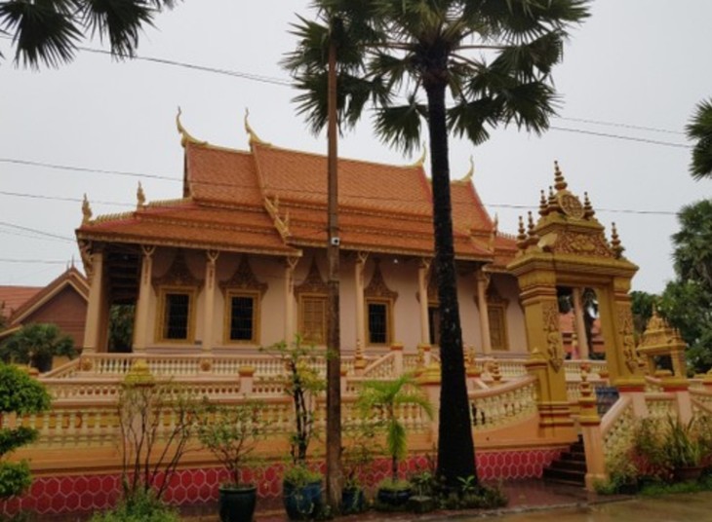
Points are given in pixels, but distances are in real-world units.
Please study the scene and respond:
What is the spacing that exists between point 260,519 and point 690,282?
21954 mm

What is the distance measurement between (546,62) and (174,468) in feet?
26.9

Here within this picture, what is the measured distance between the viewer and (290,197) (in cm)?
1920

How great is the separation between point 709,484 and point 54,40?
437 inches

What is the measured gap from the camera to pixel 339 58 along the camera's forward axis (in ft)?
26.5

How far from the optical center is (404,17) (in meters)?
7.34

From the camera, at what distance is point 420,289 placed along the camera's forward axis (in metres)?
17.9

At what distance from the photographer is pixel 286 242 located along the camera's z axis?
16.2 meters

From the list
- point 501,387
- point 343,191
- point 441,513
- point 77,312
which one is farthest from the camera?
point 77,312

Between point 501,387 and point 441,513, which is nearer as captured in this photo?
point 441,513

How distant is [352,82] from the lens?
28.5 ft

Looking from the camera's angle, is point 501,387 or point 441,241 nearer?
point 441,241

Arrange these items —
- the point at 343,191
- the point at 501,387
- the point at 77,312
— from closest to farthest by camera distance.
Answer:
1. the point at 501,387
2. the point at 343,191
3. the point at 77,312

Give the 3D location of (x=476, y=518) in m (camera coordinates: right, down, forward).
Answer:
(1.39, 2.97, 6.07)

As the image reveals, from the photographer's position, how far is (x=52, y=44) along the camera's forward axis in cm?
675

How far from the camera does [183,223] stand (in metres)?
15.8

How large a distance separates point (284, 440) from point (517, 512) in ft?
10.6

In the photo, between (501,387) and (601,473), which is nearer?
(601,473)

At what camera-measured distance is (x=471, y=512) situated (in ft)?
20.6

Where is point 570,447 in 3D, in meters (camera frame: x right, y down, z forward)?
(3.67, 3.20, 9.04)

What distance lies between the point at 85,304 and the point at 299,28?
2522 centimetres

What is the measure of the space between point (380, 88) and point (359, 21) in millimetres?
1296

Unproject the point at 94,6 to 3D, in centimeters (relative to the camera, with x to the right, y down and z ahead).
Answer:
(-340, -331, 684)
